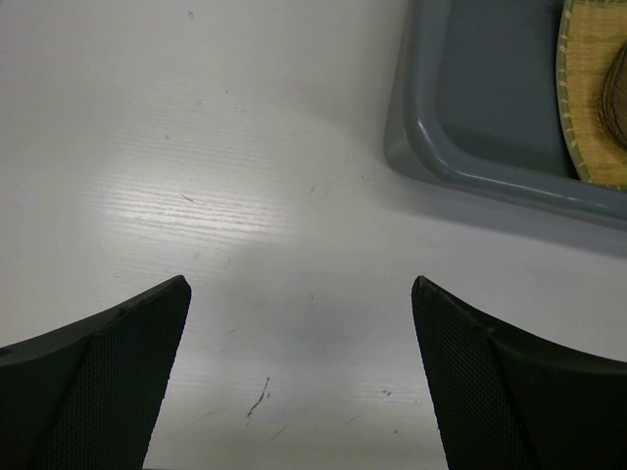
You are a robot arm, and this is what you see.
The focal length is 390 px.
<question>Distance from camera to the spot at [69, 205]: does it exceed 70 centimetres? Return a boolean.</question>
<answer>False</answer>
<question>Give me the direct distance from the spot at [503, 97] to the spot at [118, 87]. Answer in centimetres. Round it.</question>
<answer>About 37 centimetres.</answer>
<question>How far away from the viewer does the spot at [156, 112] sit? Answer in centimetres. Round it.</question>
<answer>About 35 centimetres.</answer>
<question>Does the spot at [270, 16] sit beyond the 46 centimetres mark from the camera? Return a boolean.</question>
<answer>False</answer>
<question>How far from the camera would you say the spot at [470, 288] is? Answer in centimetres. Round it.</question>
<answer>About 39 centimetres.</answer>
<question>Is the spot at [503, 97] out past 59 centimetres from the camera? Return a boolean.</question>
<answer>False</answer>
